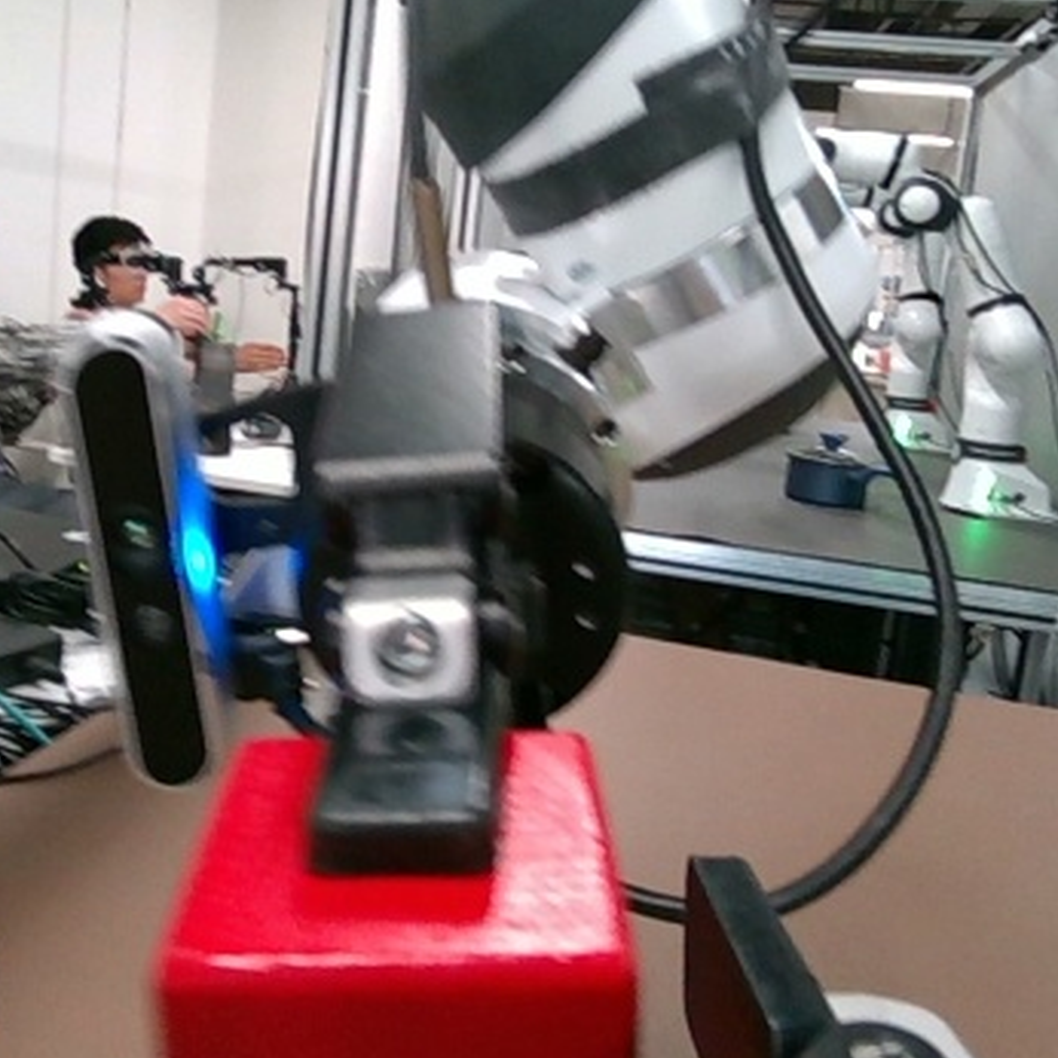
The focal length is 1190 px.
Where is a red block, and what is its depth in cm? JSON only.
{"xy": [451, 1016], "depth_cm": 15.7}
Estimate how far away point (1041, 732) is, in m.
1.162
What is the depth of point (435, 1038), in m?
0.157
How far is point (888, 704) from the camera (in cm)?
120.5
